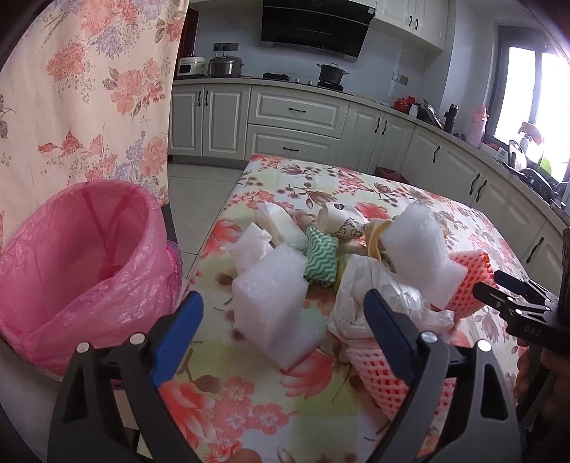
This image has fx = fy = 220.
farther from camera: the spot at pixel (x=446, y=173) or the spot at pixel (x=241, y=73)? The spot at pixel (x=241, y=73)
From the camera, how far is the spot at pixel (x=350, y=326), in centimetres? Roughly 16.9 centimeters
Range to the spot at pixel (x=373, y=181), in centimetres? Roughly 50.3 centimeters
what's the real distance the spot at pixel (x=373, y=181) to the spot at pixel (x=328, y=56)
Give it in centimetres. Roughly 186.9 centimeters
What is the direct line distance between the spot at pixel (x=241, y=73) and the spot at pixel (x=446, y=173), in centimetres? Roughly 196.1 centimeters
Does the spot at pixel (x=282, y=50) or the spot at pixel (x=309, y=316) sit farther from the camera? The spot at pixel (x=282, y=50)
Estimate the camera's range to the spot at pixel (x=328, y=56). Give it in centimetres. Roughly 153.3 centimeters
